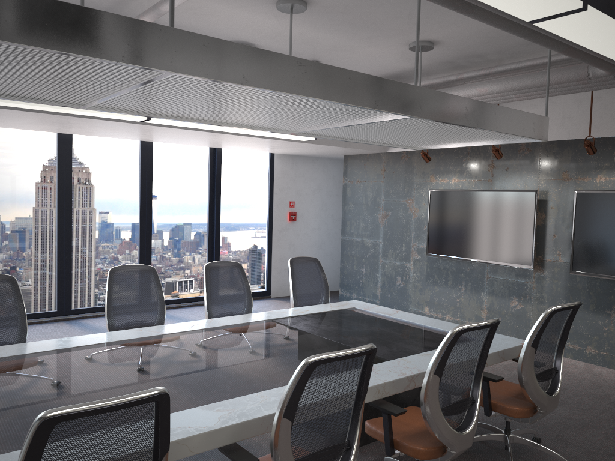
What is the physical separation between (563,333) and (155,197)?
6.20 m

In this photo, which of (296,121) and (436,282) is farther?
(436,282)

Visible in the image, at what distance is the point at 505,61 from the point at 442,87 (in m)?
0.72

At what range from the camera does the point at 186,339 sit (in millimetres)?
3764

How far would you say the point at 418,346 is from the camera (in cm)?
375

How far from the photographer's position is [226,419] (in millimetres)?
2412

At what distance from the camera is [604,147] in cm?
587

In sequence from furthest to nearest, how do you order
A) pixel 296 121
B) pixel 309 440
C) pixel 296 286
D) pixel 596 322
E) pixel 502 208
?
pixel 502 208 → pixel 596 322 → pixel 296 286 → pixel 296 121 → pixel 309 440

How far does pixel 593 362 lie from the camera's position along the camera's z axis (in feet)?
19.7

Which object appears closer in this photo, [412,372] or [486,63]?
[412,372]

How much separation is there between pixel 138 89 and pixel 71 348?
1762 millimetres

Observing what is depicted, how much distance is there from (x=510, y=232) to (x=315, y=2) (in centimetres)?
386

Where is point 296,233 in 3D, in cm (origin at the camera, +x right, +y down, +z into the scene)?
(-19, 6, 975)

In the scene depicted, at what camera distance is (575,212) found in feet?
19.7

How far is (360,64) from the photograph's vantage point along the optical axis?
621 cm

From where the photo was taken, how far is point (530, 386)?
3343 millimetres

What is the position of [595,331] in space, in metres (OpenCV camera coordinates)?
(3.23, 1.13, 5.97)

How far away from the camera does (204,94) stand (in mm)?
2907

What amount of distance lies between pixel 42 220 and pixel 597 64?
6.64 m

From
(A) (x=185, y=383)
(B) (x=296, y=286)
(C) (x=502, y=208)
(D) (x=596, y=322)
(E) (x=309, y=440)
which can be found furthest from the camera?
(C) (x=502, y=208)

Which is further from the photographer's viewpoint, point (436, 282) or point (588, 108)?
point (436, 282)

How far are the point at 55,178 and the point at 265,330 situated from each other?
4650 millimetres

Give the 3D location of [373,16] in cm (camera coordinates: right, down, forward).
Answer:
(57, -184, 459)
